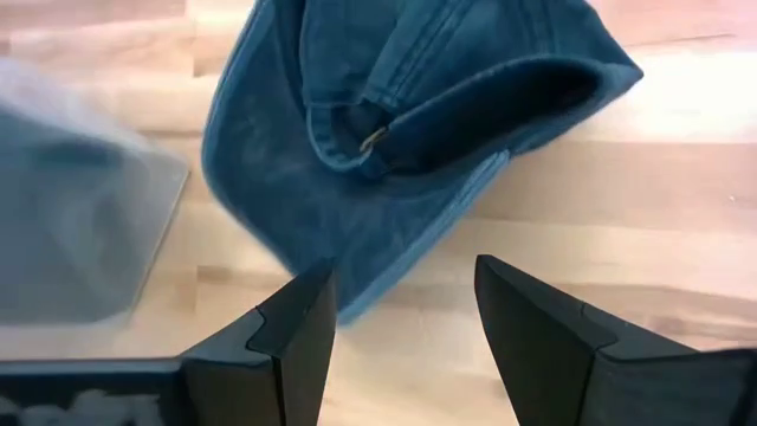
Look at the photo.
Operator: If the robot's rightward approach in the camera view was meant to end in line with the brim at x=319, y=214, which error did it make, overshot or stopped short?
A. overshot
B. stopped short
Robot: A
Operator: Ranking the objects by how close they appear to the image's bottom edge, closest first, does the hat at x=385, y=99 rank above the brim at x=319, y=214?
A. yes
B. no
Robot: B
